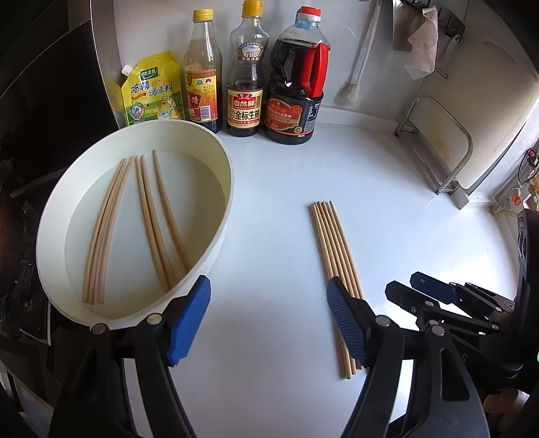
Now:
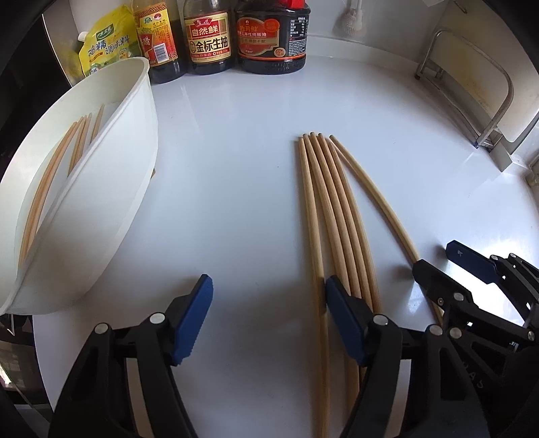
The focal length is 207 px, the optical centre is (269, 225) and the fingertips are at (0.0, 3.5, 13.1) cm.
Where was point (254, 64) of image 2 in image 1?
[277, 135]
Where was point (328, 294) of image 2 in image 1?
[329, 295]
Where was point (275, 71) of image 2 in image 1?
[291, 142]
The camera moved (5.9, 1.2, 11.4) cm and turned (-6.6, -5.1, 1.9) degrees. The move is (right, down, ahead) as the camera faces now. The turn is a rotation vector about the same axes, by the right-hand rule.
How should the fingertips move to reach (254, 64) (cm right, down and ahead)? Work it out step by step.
Same point in image 1: (277, 135)
Lens distortion: too large to triangulate
Depth ≈ 21.5 cm
Right of the camera ≈ -2.0 cm
Down from the camera ≈ -21.6 cm
Offset = (right, down, depth) − fingertips = (-2.0, -21.6, 21.5) − (0.0, 3.5, 13.1) = (-2.0, -25.1, 8.4) cm
Would closing now pinch that exact spot? no
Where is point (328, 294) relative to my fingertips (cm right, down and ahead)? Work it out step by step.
Same point in image 1: (329, 295)
Lens distortion: too large to triangulate
Depth ≈ 11.1 cm
Right of the camera ≈ 3.4 cm
Down from the camera ≈ 4.0 cm
Offset = (right, down, depth) − fingertips = (3.4, 4.0, 11.1) − (0.0, 3.5, 13.1) = (3.4, 0.5, -2.0) cm
Would closing now pinch that exact spot? maybe
